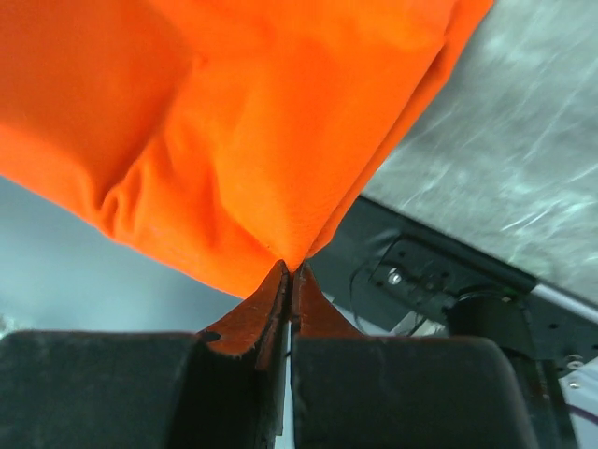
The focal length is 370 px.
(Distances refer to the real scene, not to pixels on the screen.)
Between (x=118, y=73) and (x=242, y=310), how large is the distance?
0.506 feet

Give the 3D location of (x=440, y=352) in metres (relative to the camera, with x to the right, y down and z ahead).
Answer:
(0.012, 0.012, 0.033)

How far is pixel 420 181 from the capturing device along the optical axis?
0.278 m

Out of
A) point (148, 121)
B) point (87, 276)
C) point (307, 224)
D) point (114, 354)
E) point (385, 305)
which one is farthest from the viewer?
point (87, 276)

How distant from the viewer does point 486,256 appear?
0.980 feet

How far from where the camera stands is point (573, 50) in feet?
0.680

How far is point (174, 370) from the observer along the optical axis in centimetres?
3.2

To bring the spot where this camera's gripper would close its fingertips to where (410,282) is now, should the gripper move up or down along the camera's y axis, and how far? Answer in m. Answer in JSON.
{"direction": "down", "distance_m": 0.035}

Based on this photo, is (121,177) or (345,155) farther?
(121,177)

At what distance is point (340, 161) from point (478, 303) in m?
0.199

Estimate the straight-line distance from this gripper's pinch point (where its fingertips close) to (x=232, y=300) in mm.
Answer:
291

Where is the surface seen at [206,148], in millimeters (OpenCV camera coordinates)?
(-47, -35, 175)

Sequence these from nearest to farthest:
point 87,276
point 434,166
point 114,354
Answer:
point 114,354 → point 434,166 → point 87,276

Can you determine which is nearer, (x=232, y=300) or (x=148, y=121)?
(x=148, y=121)

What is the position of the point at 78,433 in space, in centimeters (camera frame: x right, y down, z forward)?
(-1.8, 1.7, 2.9)

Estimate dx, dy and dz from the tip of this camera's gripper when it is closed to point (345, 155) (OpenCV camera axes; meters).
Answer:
(0.022, -0.046, 0.005)

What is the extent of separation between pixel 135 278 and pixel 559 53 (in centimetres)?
45.5

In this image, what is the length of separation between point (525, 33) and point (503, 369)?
0.241 m

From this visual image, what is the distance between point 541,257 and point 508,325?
63 mm

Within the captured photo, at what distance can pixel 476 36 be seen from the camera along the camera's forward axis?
0.710 feet

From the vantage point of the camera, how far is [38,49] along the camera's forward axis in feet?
0.566

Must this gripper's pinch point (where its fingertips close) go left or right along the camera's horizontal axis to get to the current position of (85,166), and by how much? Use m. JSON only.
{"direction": "left", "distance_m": 0.098}

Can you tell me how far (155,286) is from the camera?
1.450ft

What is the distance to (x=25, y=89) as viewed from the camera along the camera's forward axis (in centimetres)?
16.8

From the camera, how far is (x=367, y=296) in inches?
13.96

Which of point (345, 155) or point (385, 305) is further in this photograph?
point (385, 305)

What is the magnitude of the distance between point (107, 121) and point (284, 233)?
10.9cm
